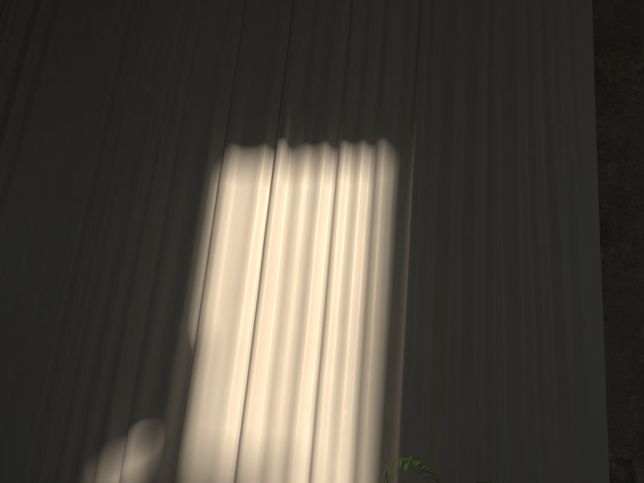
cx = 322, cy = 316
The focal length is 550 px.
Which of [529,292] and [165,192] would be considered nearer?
[529,292]

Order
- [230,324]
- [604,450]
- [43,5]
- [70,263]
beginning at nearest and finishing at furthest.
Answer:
1. [604,450]
2. [230,324]
3. [70,263]
4. [43,5]

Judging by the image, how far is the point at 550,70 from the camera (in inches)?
205

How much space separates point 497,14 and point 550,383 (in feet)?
12.2

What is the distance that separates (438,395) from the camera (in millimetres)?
4660

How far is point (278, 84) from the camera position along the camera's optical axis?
5883mm

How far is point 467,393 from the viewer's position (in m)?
4.60

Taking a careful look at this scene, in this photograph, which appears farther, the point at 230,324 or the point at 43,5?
the point at 43,5

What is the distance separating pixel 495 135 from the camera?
16.9 ft

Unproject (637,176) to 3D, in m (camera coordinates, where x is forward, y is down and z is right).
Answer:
(4.95, -1.25, 2.82)

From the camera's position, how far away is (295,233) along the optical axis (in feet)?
17.5

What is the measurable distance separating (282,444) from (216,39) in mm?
4533

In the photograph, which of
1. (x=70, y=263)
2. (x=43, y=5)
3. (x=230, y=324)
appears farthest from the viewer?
(x=43, y=5)

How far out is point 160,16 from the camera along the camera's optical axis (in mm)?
6510

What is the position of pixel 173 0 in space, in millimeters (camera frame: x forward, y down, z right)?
(6479, -3696, -1744)

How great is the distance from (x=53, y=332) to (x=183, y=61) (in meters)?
3.32

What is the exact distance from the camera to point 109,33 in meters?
6.57

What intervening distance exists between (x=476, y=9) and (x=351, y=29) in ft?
4.15

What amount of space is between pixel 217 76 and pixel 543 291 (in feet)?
13.5

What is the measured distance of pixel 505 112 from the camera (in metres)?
5.24

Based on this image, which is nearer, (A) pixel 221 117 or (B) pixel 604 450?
(B) pixel 604 450

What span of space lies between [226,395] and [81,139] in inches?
138

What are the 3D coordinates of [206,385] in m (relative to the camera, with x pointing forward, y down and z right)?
(5.15, 0.65, -1.07)
